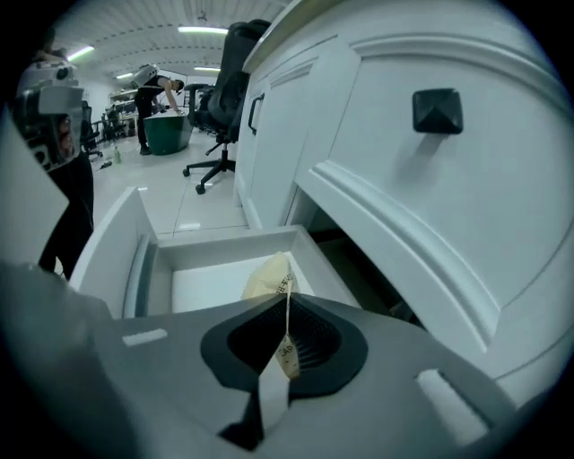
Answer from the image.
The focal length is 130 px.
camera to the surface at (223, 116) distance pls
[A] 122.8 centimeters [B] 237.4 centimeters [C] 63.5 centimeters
[C] 63.5 centimeters
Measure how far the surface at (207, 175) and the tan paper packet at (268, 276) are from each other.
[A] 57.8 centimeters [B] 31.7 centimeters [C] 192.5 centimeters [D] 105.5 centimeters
[D] 105.5 centimeters
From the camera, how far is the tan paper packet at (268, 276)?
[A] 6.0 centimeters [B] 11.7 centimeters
[B] 11.7 centimeters
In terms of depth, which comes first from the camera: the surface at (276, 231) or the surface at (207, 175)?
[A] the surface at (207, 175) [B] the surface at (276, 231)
[B] the surface at (276, 231)
